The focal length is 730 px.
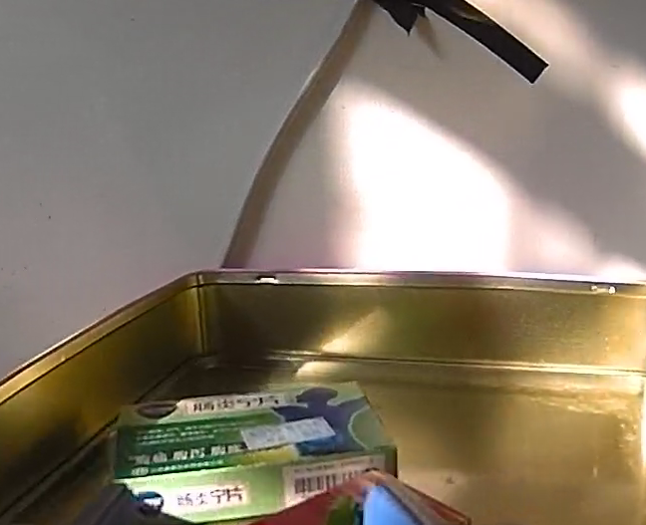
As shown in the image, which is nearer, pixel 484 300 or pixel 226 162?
pixel 484 300

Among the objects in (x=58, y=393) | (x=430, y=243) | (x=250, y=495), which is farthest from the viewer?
(x=430, y=243)

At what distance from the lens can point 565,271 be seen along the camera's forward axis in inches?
20.51

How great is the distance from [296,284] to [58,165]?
169mm

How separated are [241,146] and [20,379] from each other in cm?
21.8

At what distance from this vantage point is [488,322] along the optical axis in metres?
0.432

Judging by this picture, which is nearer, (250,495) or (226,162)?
(250,495)

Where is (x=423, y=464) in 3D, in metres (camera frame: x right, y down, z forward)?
(0.050, 0.098, 0.351)

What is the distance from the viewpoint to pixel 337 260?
493 millimetres

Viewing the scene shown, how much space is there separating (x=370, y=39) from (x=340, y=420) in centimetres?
24.7

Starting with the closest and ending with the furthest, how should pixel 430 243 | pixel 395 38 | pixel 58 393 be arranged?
pixel 58 393 < pixel 395 38 < pixel 430 243

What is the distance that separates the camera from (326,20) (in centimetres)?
45.1

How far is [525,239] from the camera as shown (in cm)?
51.0

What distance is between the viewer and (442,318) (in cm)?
43.9

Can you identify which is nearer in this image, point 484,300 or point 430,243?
point 484,300

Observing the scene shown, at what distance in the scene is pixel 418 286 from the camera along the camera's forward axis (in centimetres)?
43.8

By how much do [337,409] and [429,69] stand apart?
0.778 ft

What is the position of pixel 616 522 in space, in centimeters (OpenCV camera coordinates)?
(12.9, 10.9, 28.9)

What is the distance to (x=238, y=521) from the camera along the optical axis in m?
0.303

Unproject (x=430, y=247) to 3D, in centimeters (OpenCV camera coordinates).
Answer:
(7.2, -1.1, 50.0)

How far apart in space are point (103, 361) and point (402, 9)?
0.916 feet

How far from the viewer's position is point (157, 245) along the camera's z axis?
1.547 feet

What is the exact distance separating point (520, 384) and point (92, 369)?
0.247m
